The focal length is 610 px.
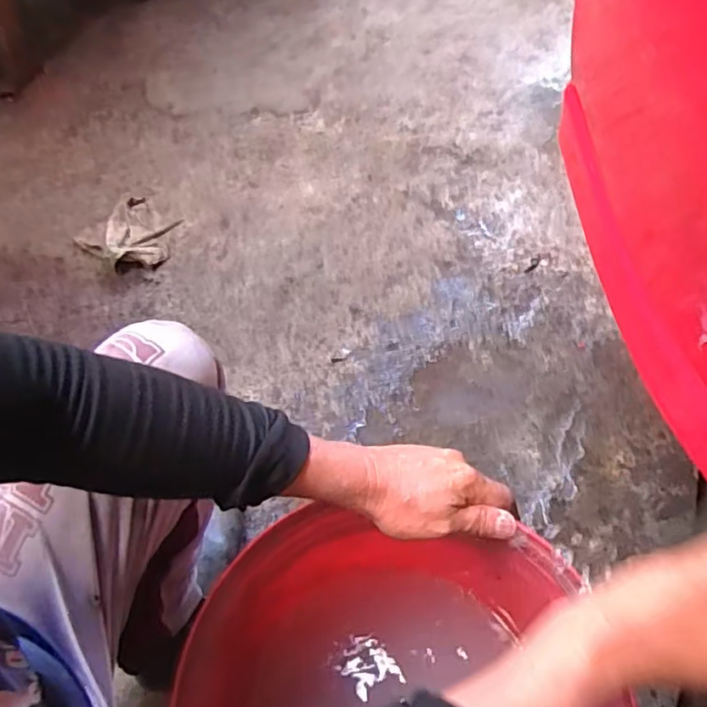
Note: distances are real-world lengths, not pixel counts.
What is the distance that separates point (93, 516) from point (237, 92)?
1.11 metres

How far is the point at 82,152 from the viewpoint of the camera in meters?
1.26

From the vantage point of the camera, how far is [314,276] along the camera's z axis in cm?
104.7

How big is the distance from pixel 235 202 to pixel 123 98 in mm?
408

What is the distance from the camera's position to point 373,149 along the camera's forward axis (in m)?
1.23

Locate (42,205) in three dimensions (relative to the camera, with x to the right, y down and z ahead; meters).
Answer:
(-0.610, -0.291, 1.203)

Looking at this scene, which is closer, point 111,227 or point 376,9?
point 111,227

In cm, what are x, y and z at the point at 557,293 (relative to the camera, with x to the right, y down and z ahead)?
(33.3, -9.8, 100.3)

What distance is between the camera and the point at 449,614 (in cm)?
60.4

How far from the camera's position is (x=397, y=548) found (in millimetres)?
617

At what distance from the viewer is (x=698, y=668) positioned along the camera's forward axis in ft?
0.96

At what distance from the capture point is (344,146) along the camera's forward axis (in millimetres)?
1240

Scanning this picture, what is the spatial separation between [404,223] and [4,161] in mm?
820

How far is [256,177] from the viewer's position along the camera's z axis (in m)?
1.20

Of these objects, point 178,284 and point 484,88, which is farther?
point 484,88

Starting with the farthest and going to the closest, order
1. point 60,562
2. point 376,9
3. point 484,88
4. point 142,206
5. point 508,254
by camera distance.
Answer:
point 376,9 > point 484,88 > point 142,206 > point 508,254 > point 60,562

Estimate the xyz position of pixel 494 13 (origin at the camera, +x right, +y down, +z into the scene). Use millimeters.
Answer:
(343, -830, 1494)

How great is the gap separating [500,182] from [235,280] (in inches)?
20.92

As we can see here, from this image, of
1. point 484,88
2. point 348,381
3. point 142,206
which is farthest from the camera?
point 484,88

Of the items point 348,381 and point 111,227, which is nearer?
point 348,381

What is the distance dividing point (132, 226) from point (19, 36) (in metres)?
0.64

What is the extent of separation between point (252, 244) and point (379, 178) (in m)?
0.28

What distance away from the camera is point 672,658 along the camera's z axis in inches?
11.62
